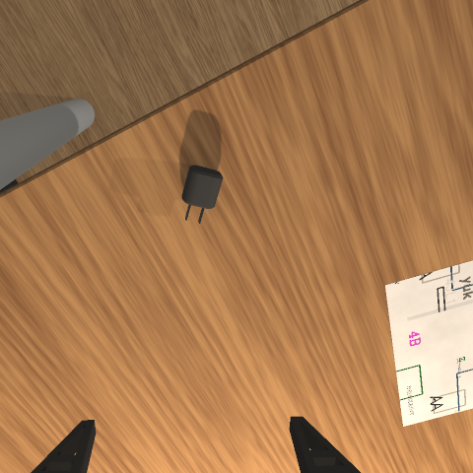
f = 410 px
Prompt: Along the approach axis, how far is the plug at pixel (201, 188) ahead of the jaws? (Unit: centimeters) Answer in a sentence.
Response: Depth-wise, along the approach, the plug at pixel (201, 188) lies in front of the fingers by 24.5 centimeters.

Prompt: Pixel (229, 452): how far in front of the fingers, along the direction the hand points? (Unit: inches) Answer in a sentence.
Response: The approach depth from the fingertips to pixel (229, 452) is about 11.0 inches.

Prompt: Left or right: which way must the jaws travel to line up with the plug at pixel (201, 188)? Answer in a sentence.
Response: To grasp the plug at pixel (201, 188), the jaws have to slide right.

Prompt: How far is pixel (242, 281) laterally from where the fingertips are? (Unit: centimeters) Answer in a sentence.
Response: For the fingers to line up with pixel (242, 281), the hand should shift 5.5 centimeters to the right.

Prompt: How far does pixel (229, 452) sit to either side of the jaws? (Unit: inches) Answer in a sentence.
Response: Seen from the wrist camera, pixel (229, 452) is offset from the fingertips by 1.9 inches to the right.

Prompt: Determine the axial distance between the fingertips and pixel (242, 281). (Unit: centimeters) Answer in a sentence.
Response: Depth-wise, along the approach, pixel (242, 281) lies in front of the fingers by 27.5 centimeters.

